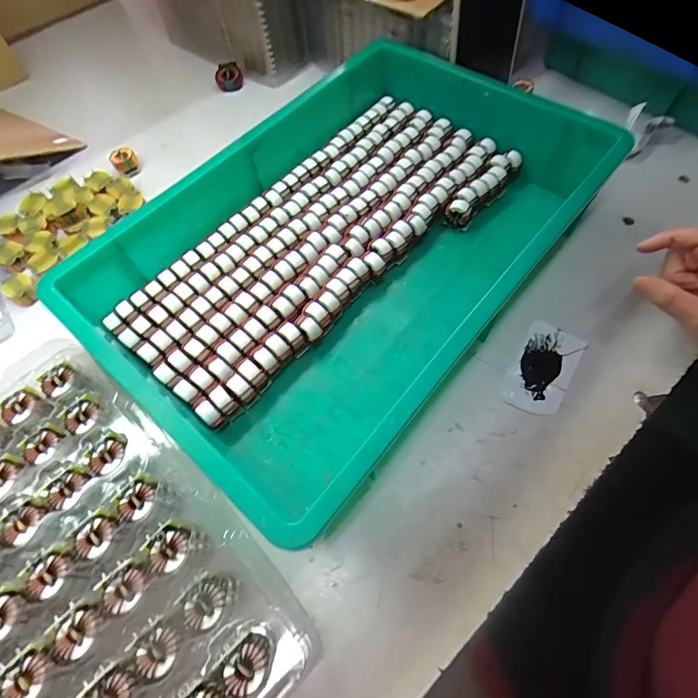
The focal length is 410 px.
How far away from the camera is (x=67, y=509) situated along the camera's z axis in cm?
27.1

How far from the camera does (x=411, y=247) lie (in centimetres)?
40.4

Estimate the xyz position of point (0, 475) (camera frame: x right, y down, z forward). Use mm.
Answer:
(-243, 88, 283)

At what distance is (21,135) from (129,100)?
0.592 ft

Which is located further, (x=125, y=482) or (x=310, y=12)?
(x=310, y=12)

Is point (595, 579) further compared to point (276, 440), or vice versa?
point (595, 579)

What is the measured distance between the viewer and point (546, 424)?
0.325 meters

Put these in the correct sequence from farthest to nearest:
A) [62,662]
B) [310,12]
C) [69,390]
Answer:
[310,12] → [69,390] → [62,662]

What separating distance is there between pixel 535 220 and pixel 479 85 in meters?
0.149

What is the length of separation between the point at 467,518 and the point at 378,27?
523mm

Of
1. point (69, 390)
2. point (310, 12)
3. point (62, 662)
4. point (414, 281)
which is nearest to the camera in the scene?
point (62, 662)

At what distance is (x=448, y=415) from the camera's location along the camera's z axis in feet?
1.085

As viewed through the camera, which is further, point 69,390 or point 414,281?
point 414,281

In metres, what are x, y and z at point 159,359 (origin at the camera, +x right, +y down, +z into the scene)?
(-0.159, 0.009, 0.341)

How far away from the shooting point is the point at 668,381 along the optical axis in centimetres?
33.6

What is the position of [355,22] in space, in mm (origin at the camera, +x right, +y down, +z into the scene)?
(8, -389, 484)

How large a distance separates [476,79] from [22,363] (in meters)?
0.486

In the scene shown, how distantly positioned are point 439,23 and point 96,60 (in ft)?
2.031

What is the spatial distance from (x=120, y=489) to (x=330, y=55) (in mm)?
579

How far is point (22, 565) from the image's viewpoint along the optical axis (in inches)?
10.07

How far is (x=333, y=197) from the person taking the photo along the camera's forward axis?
0.407 m

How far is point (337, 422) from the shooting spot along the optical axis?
331mm

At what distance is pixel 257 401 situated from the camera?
1.121 ft
